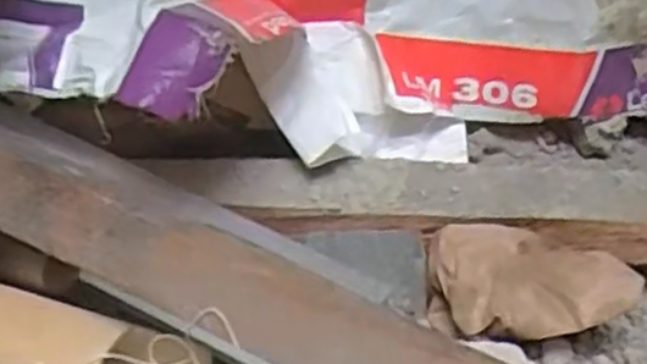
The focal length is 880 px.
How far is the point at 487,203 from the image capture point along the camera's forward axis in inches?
22.91

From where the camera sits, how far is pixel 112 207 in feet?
1.464

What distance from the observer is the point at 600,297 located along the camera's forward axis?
512 millimetres

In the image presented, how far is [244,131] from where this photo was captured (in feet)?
2.020

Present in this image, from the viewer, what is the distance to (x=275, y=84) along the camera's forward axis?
2.040 feet

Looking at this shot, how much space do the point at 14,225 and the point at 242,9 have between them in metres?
0.186

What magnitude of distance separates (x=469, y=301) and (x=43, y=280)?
0.792 feet

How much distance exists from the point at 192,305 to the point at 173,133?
20.1 centimetres

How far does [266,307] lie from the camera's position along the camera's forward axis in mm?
414

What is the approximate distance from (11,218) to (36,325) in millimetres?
58

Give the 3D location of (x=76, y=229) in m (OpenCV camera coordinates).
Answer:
(-0.121, 0.023, 0.457)

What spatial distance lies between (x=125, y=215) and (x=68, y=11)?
5.73 inches

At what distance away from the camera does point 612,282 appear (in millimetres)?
517

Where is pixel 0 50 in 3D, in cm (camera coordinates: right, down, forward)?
(-18.2, -7.6, 52.5)

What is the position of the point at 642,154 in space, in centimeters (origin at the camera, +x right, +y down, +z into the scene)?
(26.0, -2.2, 69.3)

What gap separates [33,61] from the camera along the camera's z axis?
50.9cm

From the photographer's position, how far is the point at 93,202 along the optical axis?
44.9 cm

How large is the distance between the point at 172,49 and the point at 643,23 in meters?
0.367
